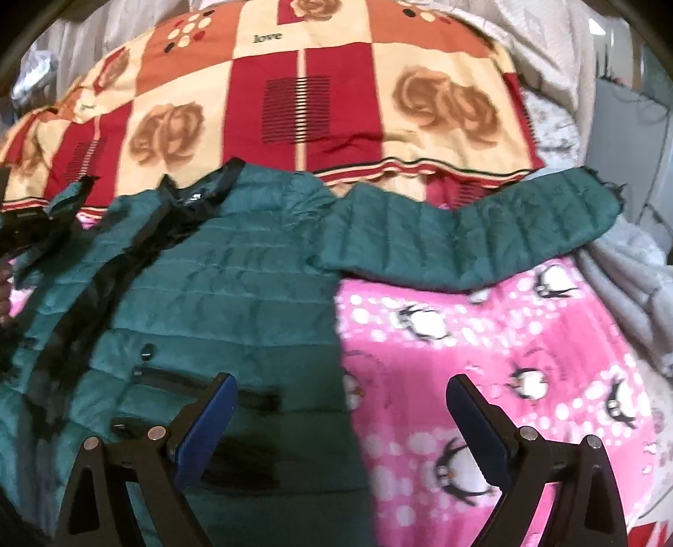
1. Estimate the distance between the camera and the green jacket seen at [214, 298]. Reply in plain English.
Measured from the camera, the green jacket seen at [214, 298] is 20.5 cm away.
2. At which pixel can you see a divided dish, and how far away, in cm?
I can't tell, because I don't see any divided dish.
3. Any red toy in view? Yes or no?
no
